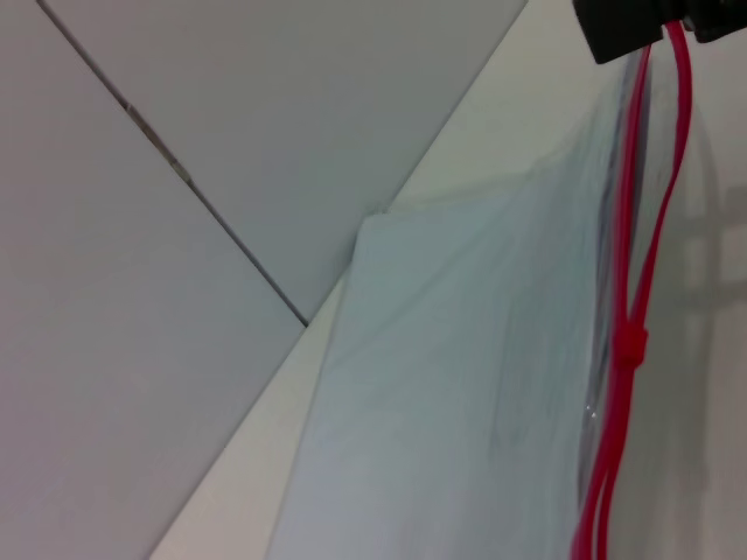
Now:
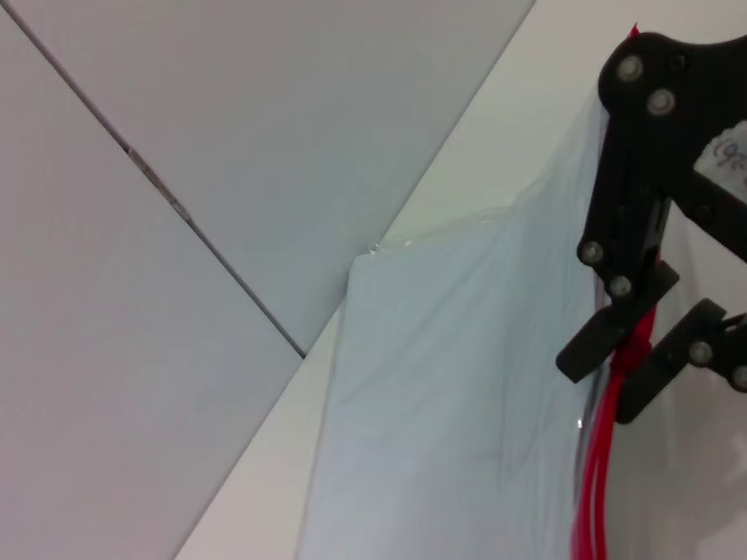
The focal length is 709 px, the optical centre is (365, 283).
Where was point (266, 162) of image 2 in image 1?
[270, 122]
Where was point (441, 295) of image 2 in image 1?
[449, 260]
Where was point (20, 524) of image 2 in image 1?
[19, 486]
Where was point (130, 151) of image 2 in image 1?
[128, 107]
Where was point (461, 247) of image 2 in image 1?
[471, 211]
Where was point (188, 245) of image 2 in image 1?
[189, 206]
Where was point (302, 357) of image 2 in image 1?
[305, 326]
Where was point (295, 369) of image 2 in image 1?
[297, 338]
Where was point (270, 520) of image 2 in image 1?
[273, 486]
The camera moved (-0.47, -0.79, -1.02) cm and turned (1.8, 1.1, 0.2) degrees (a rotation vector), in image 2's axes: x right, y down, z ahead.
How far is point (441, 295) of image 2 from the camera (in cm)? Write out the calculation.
Same point in image 1: (449, 260)
Lens distortion: small
With the camera's turn undone = (449, 260) rotated by (-1.8, -1.1, -0.2) degrees = (435, 282)
Disparity in y = 282 - 295 = -13 px
Pixels from centre = 282 - 283 = -1 px
Depth = (focal length × move down - pixels from centre × move ahead) / disparity = (709 × (-0.79) - (-1) × (-1.02)) / (-13) = (-560.11 - 1.02) / (-13) = -561.13 / (-13) = 43.2 cm
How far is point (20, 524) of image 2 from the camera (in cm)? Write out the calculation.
Same point in image 1: (19, 486)
Lens distortion: small
With the camera's turn undone = (19, 486) rotated by (-1.8, -1.1, -0.2) degrees = (-1, 514)
Disparity in x = -1 - 20 = -21 px
Pixels from centre = -1 - 365 = -366 px
Depth = (focal length × move right - pixels from centre × move ahead) / disparity = (709 × (-0.47) - (-366) × (-1.02)) / (-21) = (-333.23 - 373.32) / (-21) = -706.55 / (-21) = 33.6 cm
